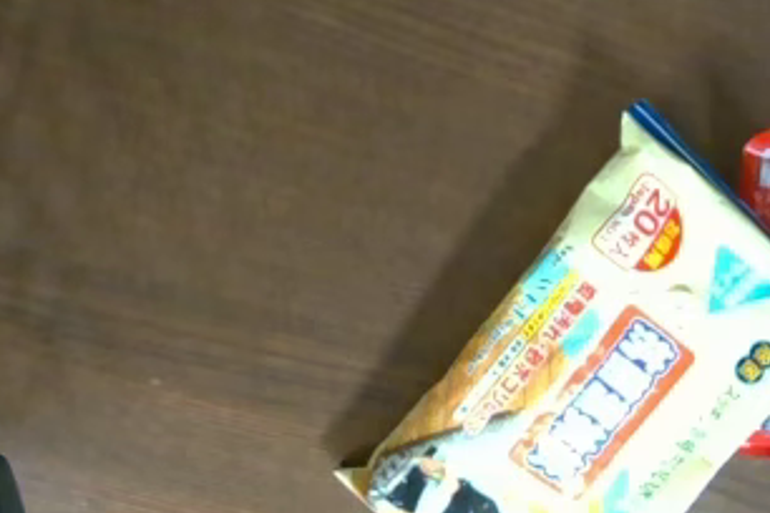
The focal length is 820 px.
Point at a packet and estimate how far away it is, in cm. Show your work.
Location: (620, 373)
Endpoints: (502, 301), (711, 475)
Size in pixels = √((711 - 502)² + (475 - 301)²) = 272 px
Actual size ≈ 11.8 cm
Depth = focal length × actual size / size in pixels = 820 × 11.8 / 272 = 35.6 cm
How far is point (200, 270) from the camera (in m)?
0.368
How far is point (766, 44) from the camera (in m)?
0.388
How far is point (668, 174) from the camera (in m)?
0.342
